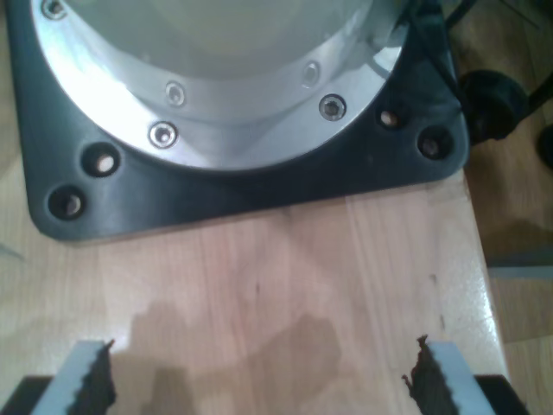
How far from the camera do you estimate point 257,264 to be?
178 millimetres

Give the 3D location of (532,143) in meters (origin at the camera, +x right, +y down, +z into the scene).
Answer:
(0.484, -0.128, 1.010)

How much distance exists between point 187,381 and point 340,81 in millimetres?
109

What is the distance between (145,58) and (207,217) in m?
0.058

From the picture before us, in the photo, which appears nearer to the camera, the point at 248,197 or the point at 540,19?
the point at 248,197

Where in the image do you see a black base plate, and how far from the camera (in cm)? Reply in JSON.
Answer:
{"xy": [260, 185], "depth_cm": 17.6}

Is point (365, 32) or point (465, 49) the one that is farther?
point (465, 49)

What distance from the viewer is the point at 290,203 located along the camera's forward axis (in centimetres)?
17.6

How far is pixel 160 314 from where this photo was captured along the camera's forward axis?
17.5 cm

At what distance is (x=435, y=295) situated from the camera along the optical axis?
179mm

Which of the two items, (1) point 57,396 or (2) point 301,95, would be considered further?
(2) point 301,95

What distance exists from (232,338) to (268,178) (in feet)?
0.178

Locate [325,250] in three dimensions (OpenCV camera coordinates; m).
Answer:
(0.016, 0.013, 0.179)

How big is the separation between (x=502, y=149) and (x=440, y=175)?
35.97 inches

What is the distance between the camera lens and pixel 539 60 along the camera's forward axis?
103.3 cm

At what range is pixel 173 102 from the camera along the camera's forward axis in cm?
15.7

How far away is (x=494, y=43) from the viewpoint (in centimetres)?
103.3

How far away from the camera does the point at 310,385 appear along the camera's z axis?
0.174 m
